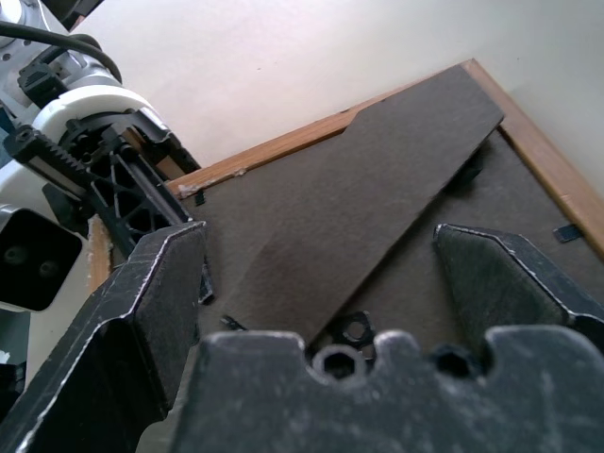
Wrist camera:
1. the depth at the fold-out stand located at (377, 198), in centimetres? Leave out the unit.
11.4
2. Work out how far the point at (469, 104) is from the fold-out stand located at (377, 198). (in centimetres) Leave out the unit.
4.2
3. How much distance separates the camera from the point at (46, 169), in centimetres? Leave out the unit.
12.5
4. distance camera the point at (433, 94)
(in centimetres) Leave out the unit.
12.2
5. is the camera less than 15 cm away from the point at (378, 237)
Yep.
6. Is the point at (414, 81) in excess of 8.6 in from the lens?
Nope.
